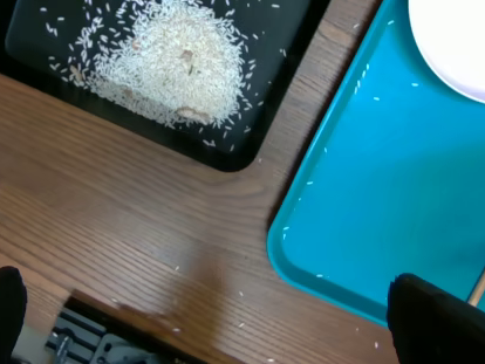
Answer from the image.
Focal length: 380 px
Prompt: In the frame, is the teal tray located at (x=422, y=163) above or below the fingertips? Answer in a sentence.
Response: In the frame, the teal tray located at (x=422, y=163) is above the fingertips.

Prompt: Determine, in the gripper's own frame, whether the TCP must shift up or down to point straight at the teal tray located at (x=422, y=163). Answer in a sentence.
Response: In the gripper's own frame, the vertical direction toward the teal tray located at (x=422, y=163) is down.

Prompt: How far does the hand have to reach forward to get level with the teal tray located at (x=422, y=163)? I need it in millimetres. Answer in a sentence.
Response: Moving straight along its axis, the tool tip reaches the level of the teal tray after 240 mm.

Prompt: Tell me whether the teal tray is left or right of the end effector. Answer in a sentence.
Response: Horizontally, the teal tray is offset from the gripper to the right.

